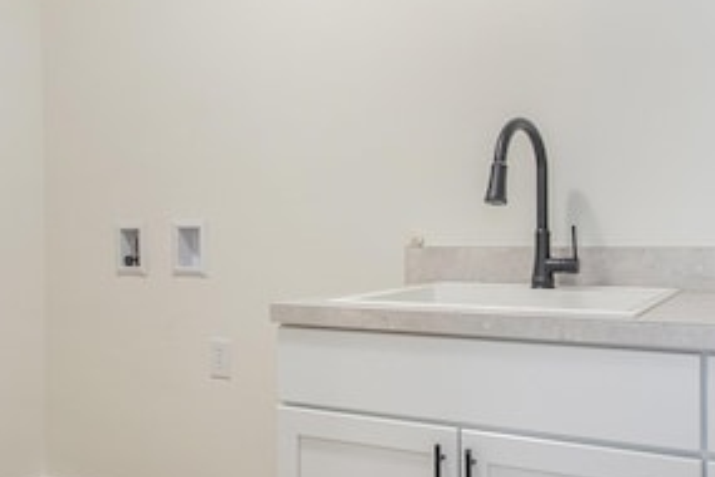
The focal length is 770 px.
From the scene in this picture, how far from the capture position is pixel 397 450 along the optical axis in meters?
1.45

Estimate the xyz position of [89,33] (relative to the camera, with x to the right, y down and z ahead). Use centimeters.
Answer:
(-94, -72, 270)

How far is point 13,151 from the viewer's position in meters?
2.75

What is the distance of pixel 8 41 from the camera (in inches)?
107

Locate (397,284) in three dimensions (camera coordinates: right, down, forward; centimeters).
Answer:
(11, 12, 208)

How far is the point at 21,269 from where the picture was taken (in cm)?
278

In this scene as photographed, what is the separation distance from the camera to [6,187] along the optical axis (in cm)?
273

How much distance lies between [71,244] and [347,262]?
1.17 meters

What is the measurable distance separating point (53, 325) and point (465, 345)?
1949 millimetres

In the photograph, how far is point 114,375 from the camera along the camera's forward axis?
105 inches

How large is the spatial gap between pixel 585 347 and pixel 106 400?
75.4 inches

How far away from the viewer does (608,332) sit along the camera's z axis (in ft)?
4.08

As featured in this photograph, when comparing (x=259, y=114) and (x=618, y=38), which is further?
(x=259, y=114)

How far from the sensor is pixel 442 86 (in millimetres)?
2005

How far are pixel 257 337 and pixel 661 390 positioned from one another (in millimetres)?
1372

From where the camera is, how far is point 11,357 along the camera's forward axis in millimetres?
2748

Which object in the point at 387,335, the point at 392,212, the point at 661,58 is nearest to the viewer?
the point at 387,335

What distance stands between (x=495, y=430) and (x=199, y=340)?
132 centimetres

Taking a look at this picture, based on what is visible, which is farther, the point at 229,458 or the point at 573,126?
the point at 229,458

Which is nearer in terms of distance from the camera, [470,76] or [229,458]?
[470,76]

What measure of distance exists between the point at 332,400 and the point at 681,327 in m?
0.68

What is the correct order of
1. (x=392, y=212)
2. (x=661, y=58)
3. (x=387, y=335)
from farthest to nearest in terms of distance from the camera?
(x=392, y=212), (x=661, y=58), (x=387, y=335)

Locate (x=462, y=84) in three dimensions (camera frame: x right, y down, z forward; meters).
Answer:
(0.28, -0.40, 1.98)
